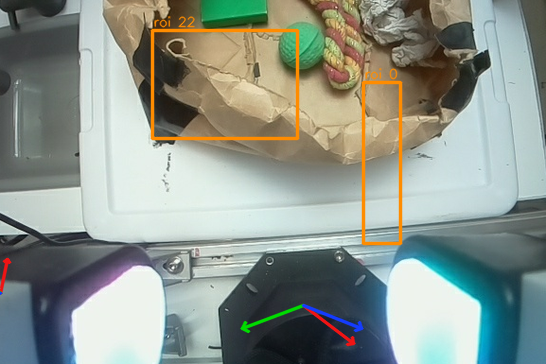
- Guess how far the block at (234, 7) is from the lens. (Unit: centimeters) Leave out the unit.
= 28.8
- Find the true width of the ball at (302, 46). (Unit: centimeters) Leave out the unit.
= 3.9
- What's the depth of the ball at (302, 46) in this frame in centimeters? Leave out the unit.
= 26.4
